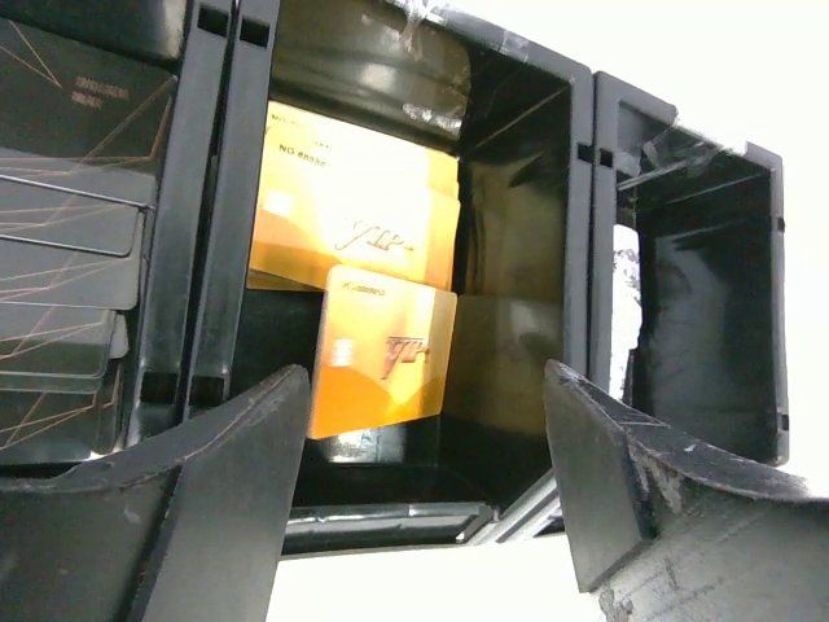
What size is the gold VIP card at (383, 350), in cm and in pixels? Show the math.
Physical size ≈ 5.8 cm
Edge pixels: (373, 427), (393, 278)
Apparent size = √((393 - 373)² + (427 - 278)²) = 150 px
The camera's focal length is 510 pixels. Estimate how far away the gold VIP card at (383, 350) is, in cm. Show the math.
Distance = focal length × physical size / apparent size = 510 × 5.8 / 150 = 19.7 cm
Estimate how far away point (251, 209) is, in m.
0.12
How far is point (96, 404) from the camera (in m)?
0.17
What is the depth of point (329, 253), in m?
0.19
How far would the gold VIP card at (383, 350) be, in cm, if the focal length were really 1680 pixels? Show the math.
Distance = focal length × physical size / apparent size = 1680 × 5.8 / 150 = 65.0 cm
